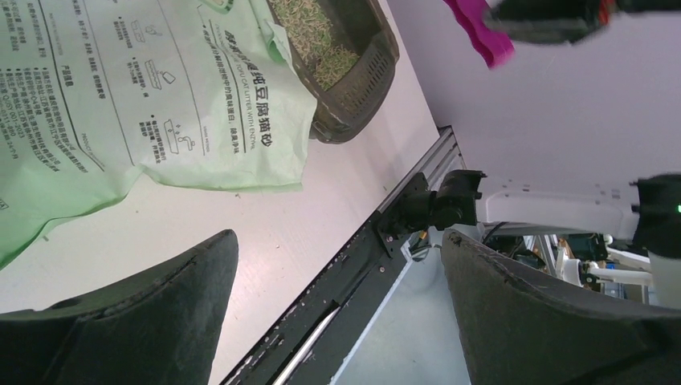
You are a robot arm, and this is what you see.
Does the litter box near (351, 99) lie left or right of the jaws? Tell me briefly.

Right.

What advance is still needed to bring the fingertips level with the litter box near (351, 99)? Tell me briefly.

0.310 metres along the approach axis.

